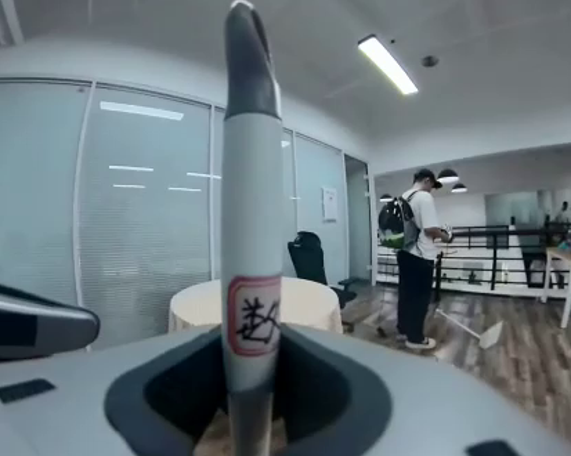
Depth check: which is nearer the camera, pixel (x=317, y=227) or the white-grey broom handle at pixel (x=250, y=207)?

The white-grey broom handle at pixel (x=250, y=207).

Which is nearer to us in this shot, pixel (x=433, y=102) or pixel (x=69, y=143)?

Pixel (x=69, y=143).

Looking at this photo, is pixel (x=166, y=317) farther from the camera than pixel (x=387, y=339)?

No.

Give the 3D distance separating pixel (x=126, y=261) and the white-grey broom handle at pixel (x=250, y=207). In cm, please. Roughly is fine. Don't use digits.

One hundred seventy-eight centimetres.

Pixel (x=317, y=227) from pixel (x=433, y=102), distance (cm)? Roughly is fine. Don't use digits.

Three hundred two centimetres.

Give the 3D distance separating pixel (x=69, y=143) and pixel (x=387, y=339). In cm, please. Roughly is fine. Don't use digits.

Three hundred thirty-three centimetres.

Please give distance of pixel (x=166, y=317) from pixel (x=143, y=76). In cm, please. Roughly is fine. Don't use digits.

Two hundred nineteen centimetres.

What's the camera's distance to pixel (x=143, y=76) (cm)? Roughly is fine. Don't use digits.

One hundred thirty-six centimetres.

